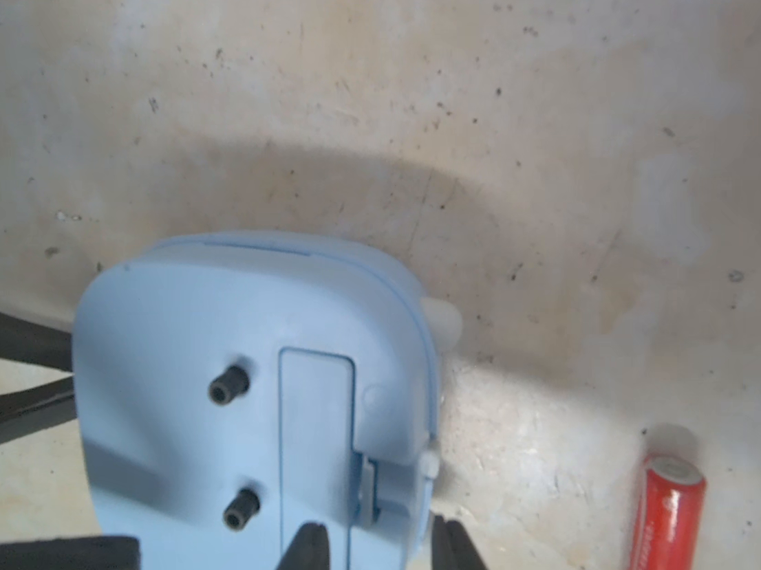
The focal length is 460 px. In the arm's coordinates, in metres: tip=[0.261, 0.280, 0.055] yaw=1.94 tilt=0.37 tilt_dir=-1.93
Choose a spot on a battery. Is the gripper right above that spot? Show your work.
Battery: at (668, 517)
Spot straight below the gripper: (391, 510)
Offset right in the picture ≈ 0.062 m
Offset up in the picture ≈ -0.010 m
Picture right, in the arm's axes = (cos(yaw), sin(yaw)) = (cos(1.94), sin(1.94)) = (-0.361, 0.933)
Picture up, in the arm's axes = (-sin(yaw), cos(yaw)) = (-0.933, -0.361)
Move = offset right × picture right + offset up × picture up = 0.062 × (-0.361, 0.933) + (-0.010) × (-0.933, -0.361) = (-0.013, 0.061) m
Target = tip + move = (0.261, 0.280) + (-0.013, 0.061) = (0.248, 0.341) m
Distance to move = √((-0.013)² + 0.061²) = 0.062 m
Lined up (within 0.02 m)? 0.062 ≥ 0.02, so no
